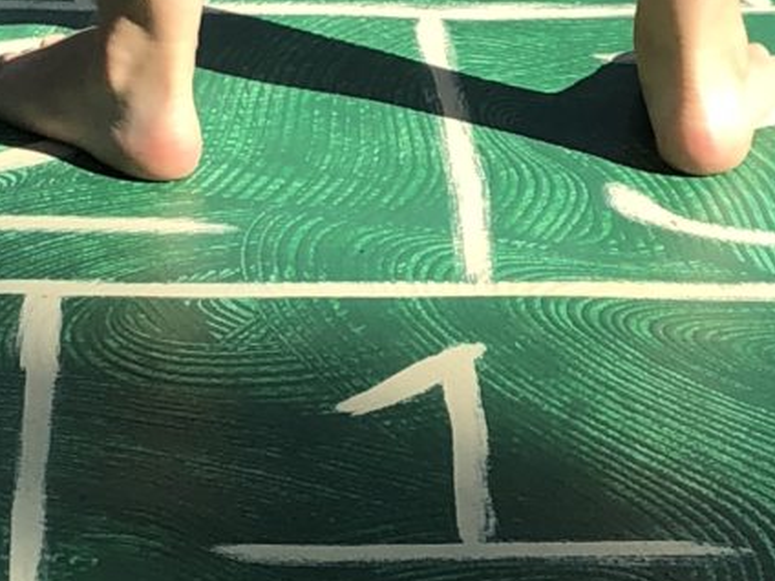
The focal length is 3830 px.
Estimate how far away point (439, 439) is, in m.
1.954
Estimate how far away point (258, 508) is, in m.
1.898
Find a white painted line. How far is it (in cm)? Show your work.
Position in the image: (479, 552)
Edges: (218, 552), (741, 552)
Span in pixels = 741 - 218 = 523 px
Physical span ~ 25.6 cm
Distance = focal length * physical span / span in pixels = 3830 * 25.6 / 523 = 187.5 cm
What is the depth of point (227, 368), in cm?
200.4
